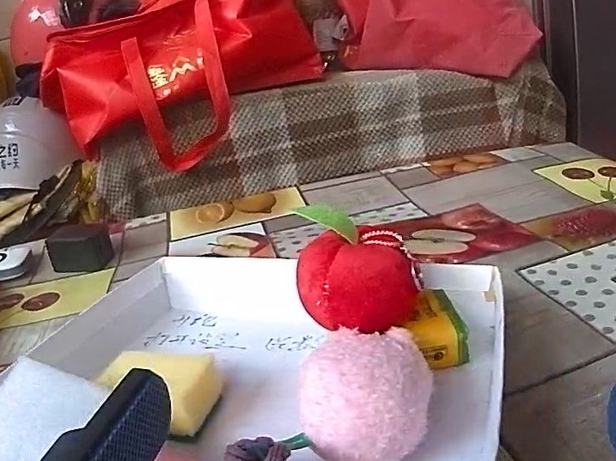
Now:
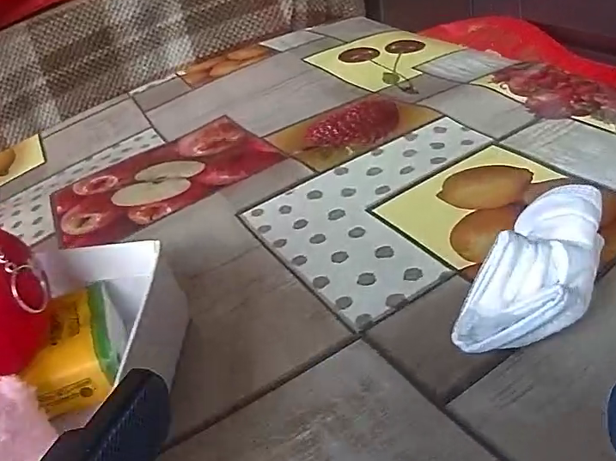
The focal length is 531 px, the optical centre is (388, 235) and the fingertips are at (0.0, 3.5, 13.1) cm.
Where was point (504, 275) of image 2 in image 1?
out of view
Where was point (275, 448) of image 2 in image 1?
[580, 401]
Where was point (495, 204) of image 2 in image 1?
out of view
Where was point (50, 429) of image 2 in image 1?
[428, 368]
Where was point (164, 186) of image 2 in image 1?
[445, 245]
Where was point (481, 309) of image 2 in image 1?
out of view
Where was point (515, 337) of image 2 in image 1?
out of view
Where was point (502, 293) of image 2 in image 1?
out of view
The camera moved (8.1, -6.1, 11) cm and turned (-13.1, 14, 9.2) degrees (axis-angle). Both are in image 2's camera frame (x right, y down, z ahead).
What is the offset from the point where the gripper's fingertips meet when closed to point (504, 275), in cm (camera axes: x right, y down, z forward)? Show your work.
In image 1: out of view, so can't triangulate
Estimated depth ≈ 18.7 cm
Right of the camera = (x - centre x) × depth / focal length = (504 - 388) × 18.7 / 531 = 4.1 cm
Down from the camera = (y - centre y) × depth / focal length = (275 - 235) × 18.7 / 531 = 1.4 cm
Offset = (right, down, depth) - fingertips = (4.1, 1.4, 18.7) - (0.0, 3.5, 13.1) = (4.1, -2.1, 5.6) cm
If I closed now, would that point be between the fingertips? no
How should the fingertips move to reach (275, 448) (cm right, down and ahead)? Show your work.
In image 1: (580, 401)
Lens distortion: large, but it mostly cancels out here
With the camera's turn undone = (580, 401) rotated by (13.1, -14, -9.2) degrees = (451, 249)
Shift in y = 249 - 448 = -199 px
Pixels from centre = 249 - 235 = 14 px
Depth = (focal length × move down - pixels from centre × move ahead) / shift = (531 × (-6.1) - 14 × 11) / (-199) = (-3239.1 - 154) / (-199) = -3393.1 / (-199) = 17.1 cm
Right of the camera ≈ -3.9 cm
Down from the camera ≈ 7.4 cm
Offset = (right, down, depth) - fingertips = (-3.9, 7.4, 17.1) - (0.0, 3.5, 13.1) = (-3.9, 3.9, 4.0) cm
If I closed now, would that point be between the fingertips? no
